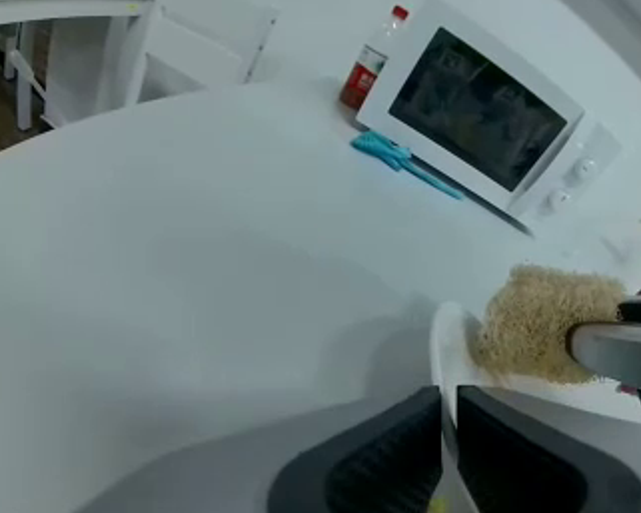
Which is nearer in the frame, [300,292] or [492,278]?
[300,292]

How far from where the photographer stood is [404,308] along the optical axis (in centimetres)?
22.7

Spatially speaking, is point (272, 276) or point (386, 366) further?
point (272, 276)

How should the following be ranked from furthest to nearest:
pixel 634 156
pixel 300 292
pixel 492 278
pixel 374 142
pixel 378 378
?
1. pixel 634 156
2. pixel 374 142
3. pixel 492 278
4. pixel 300 292
5. pixel 378 378

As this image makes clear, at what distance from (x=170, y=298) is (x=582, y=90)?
109.6cm

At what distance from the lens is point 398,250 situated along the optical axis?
284mm

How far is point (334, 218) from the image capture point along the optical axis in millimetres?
284

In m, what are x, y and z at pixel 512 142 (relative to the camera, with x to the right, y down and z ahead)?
(0.305, -0.196, 0.408)

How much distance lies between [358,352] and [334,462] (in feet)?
0.404

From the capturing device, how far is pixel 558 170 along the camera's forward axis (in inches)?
15.23

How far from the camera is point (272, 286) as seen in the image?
0.203 m

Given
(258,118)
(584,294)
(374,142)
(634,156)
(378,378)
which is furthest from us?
(634,156)

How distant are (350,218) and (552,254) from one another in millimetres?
457

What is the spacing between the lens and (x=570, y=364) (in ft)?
0.408

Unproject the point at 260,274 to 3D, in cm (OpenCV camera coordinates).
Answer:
(-3.9, 1.2, 20.7)

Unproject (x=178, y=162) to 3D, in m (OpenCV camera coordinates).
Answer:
(-0.121, -0.074, 0.256)

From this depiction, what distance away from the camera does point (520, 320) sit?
0.140 m

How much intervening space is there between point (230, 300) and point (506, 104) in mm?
472

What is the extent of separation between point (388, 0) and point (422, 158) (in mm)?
616

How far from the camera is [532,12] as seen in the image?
56.4 cm

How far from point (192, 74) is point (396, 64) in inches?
21.82

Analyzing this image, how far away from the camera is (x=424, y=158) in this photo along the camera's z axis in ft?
1.565

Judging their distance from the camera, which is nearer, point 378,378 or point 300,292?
point 378,378
